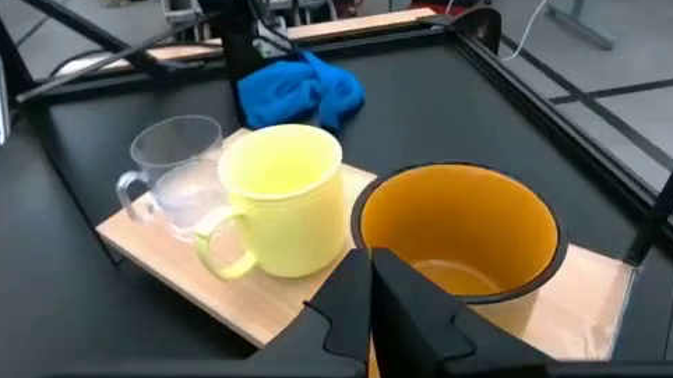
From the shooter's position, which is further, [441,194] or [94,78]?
[94,78]

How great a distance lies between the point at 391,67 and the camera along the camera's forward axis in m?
0.69

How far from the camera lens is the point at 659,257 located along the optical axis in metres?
0.38

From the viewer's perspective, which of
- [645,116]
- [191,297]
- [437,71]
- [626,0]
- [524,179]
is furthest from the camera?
[626,0]

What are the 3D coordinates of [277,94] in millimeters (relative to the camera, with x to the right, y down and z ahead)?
(-81, -129, 620)

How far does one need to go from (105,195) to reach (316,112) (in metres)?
0.28

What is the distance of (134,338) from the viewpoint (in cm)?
36.1

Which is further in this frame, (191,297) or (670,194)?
(191,297)

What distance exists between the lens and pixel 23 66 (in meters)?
0.67

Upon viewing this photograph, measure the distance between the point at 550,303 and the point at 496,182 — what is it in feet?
0.33

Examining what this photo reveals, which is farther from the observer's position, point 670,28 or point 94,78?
point 670,28

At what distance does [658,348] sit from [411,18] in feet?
2.15

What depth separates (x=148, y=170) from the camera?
1.068 feet

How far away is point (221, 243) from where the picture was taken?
371mm

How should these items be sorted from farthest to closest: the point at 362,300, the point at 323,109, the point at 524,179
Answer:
the point at 323,109 > the point at 524,179 > the point at 362,300

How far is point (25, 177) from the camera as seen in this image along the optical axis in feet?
1.80

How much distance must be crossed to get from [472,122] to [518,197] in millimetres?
323

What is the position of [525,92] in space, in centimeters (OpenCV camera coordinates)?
(23.9, -12.2, 58.1)

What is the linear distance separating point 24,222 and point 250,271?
0.31 m

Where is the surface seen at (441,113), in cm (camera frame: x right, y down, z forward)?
(13.4, -9.6, 58.4)

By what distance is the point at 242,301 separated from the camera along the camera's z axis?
0.33m

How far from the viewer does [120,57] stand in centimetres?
67.6

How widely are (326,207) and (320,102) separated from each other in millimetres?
335
